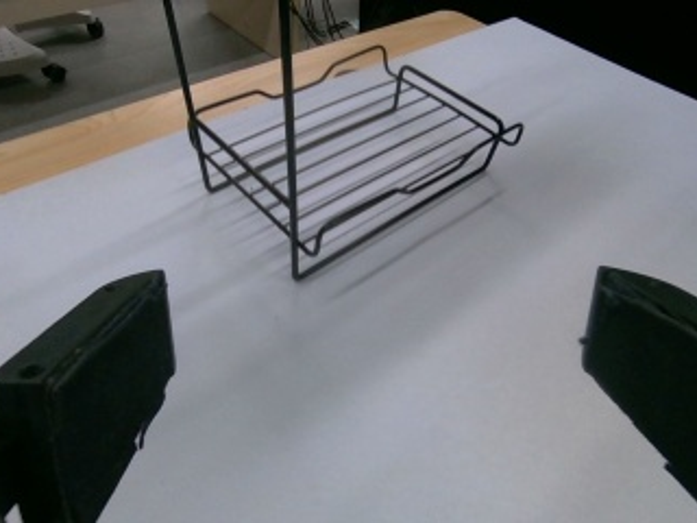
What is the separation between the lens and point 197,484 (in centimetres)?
21.4

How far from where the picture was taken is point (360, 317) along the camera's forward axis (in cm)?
28.4

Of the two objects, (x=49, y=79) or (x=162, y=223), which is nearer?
(x=162, y=223)

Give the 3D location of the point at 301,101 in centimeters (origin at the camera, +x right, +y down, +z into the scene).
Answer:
(-4.4, -14.8, 43.6)

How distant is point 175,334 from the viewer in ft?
0.868

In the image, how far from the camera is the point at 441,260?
32.0cm

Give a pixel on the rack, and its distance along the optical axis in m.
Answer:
(347, 149), 0.391 m

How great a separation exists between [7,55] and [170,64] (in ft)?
1.618

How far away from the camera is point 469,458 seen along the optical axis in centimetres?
23.4

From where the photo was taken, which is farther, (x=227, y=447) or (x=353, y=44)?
(x=353, y=44)

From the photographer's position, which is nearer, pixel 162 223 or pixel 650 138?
pixel 162 223

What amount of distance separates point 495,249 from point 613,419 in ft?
0.414

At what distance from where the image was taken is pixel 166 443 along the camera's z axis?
225mm

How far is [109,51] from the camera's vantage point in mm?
1689

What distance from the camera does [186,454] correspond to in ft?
0.730

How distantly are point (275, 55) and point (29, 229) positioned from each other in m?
1.622

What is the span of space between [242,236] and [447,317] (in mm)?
144

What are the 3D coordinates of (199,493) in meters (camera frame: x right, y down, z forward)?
(-0.068, 0.106, 0.212)
